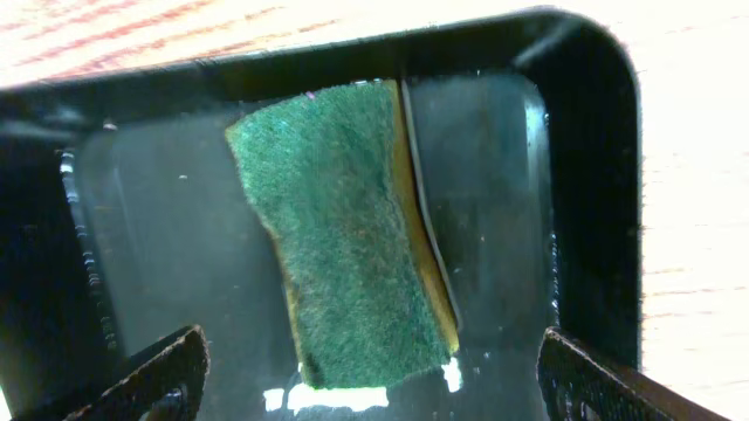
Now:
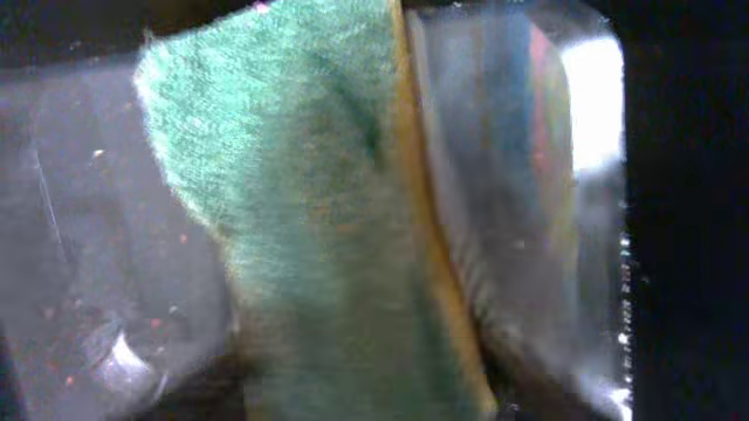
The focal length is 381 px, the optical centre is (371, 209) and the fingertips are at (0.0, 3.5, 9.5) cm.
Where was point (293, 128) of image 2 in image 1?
[328, 170]
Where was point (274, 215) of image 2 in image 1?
[313, 223]
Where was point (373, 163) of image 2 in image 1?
[381, 190]
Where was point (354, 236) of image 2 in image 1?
[366, 237]
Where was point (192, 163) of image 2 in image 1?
[263, 189]
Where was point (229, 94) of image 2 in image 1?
[289, 147]
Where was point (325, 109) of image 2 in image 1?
[349, 159]
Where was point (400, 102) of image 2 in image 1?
[396, 148]
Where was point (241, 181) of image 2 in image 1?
[292, 201]
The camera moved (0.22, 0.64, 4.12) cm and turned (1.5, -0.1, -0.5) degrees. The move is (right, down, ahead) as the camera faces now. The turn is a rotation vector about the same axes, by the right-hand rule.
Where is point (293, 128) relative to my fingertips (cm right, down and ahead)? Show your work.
In image 1: (328, 170)
Lens distortion: small
Corrected for the turn = (328, 170) rotated by (-1.5, 0.1, 0.5) degrees = (329, 180)
Parallax in y = 180 - 128 = 52 px
Pixels from centre = 180 - 209 = -29 px
Depth = (focal length * move down - pixels from centre * move ahead) / parallax = (381 * 0.64 - (-29) * 4.12) / 52 = (243.84 - (-119.48)) / 52 = 363.32 / 52 = 7.0 cm
Right of the camera = (x - centre x) * depth / focal length = (293 - 371) * 7.0 / 381 = -1.4 cm
Down from the camera = (y - centre y) * depth / focal length = (128 - 209) * 7.0 / 381 = -1.5 cm
From the fingertips = (right, down, depth) - fingertips = (-1.4, -1.5, 7.0) - (0.0, 3.5, 9.5) = (-1.4, -5.0, -2.5) cm
If I closed now, would that point be between the fingertips? no
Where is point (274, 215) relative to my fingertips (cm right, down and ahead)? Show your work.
In image 1: (313, 223)
Lens distortion: small
Corrected for the turn = (313, 223) rotated by (-1.5, 0.1, 0.5) degrees = (313, 232)
Parallax in x = 313 - 274 = 39 px
Pixels from centre = 313 - 371 = -58 px
Depth = (focal length * move right - pixels from centre * move ahead) / parallax = (381 * 0.22 - (-58) * 4.12) / 39 = (83.82 - (-238.96)) / 39 = 322.78 / 39 = 8.3 cm
Right of the camera = (x - centre x) * depth / focal length = (274 - 371) * 8.3 / 381 = -2.1 cm
Down from the camera = (y - centre y) * depth / focal length = (215 - 209) * 8.3 / 381 = 0.1 cm
From the fingertips = (right, down, depth) - fingertips = (-2.1, 0.1, 8.3) - (0.0, 3.5, 9.5) = (-2.1, -3.4, -1.2) cm
If I closed now, would that point be between the fingertips? no
